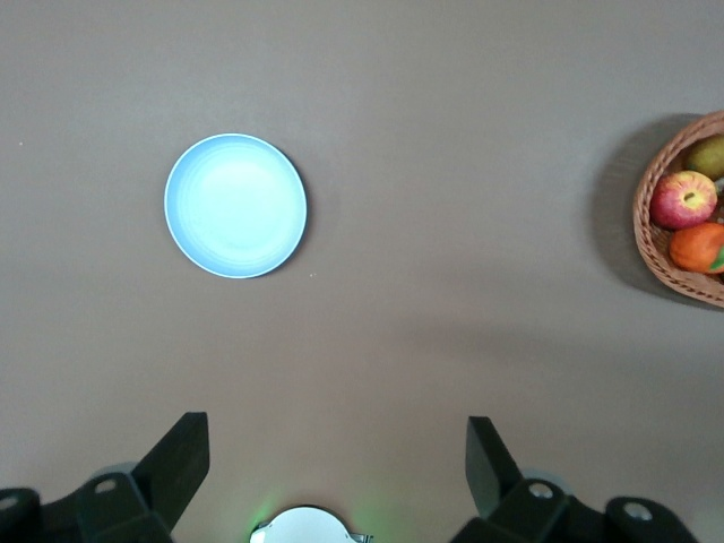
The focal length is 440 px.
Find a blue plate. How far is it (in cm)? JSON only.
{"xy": [235, 205], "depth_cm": 62.5}
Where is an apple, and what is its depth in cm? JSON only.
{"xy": [682, 200], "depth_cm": 54.0}
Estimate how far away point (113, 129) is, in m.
0.615
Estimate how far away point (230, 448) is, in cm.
70.9
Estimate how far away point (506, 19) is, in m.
0.574
